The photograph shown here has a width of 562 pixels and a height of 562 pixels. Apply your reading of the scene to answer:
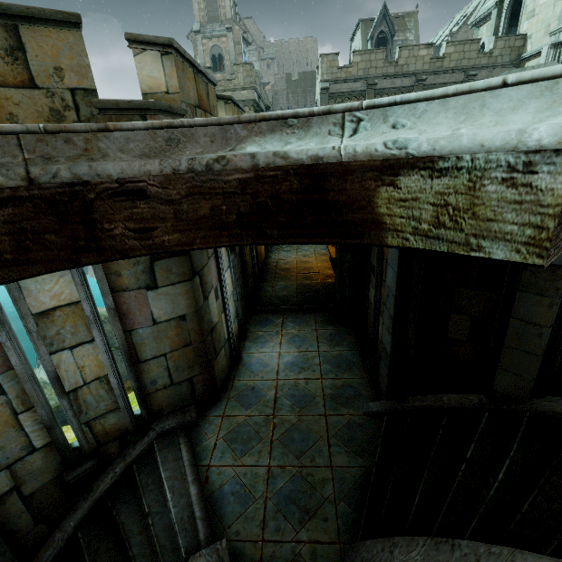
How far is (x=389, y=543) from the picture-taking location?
2957 mm

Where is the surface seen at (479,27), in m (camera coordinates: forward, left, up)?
(22.84, -15.76, 20.10)

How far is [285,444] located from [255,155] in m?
4.68

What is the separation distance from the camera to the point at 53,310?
3815 millimetres

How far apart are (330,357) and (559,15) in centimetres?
2380

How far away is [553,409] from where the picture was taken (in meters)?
3.34

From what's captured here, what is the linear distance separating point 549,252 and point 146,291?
447cm

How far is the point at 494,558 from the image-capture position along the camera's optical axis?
2.03 metres

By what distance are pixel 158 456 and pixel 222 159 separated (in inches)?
196

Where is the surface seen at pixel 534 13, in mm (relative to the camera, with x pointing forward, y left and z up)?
(17679, -15541, 16454)

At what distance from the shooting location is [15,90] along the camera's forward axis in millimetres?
3055

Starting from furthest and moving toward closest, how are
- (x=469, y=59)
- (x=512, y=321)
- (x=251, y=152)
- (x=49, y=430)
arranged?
(x=469, y=59)
(x=49, y=430)
(x=512, y=321)
(x=251, y=152)

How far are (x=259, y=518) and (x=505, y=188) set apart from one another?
178 inches

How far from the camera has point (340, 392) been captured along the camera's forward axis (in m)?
5.70

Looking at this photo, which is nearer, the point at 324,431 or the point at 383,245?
the point at 383,245

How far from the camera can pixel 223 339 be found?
597cm

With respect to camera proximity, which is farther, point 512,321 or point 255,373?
point 255,373

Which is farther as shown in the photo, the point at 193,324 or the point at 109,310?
the point at 193,324

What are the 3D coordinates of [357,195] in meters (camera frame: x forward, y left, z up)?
(1.43, -0.38, 0.42)

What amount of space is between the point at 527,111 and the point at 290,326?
7.31 m

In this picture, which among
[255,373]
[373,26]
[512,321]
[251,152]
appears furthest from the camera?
[373,26]

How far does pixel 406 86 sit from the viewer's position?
1978 centimetres

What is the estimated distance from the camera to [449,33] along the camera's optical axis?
44.8 meters
